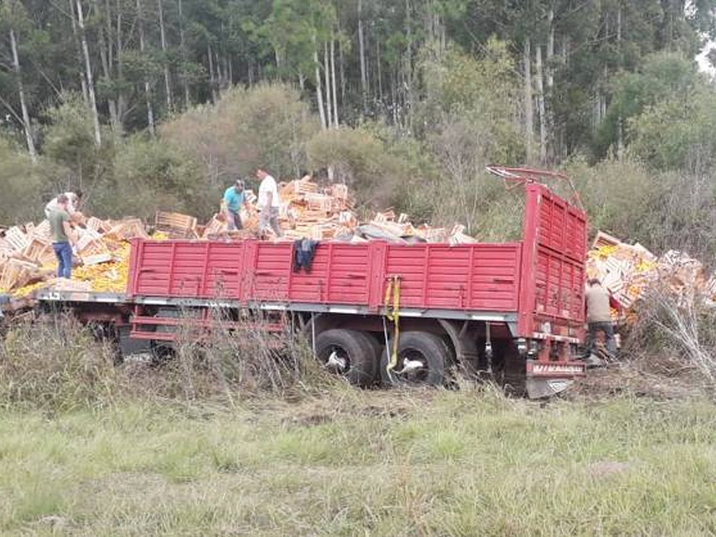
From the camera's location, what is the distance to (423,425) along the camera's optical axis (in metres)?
6.39

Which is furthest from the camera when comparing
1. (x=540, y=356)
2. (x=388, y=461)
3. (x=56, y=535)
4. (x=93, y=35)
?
(x=93, y=35)

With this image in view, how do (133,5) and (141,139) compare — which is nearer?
(141,139)

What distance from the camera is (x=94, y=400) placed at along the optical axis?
8.19 m

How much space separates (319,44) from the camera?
34.1 m

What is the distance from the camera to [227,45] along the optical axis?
141ft

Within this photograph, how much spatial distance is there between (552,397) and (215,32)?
1563 inches

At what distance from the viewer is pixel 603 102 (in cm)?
3617

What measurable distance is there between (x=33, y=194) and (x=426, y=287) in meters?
18.0

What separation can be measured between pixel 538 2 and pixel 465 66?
217 inches

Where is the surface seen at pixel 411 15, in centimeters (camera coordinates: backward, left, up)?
(-3862, -272, 1289)

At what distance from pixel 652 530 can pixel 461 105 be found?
2378cm

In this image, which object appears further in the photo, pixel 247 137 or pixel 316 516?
pixel 247 137

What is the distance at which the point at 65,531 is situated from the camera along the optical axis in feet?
13.8

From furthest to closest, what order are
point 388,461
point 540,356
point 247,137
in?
point 247,137, point 540,356, point 388,461

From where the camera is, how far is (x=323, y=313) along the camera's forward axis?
9.87 m

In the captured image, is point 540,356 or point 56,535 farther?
point 540,356

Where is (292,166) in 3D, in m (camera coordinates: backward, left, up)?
(-27.44, 2.37, 3.70)

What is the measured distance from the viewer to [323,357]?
984 centimetres

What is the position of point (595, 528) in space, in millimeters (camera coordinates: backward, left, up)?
(-3829, -1201, -1314)

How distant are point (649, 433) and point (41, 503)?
4.49m

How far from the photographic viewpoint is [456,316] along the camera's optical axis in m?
8.95

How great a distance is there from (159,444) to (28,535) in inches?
82.7
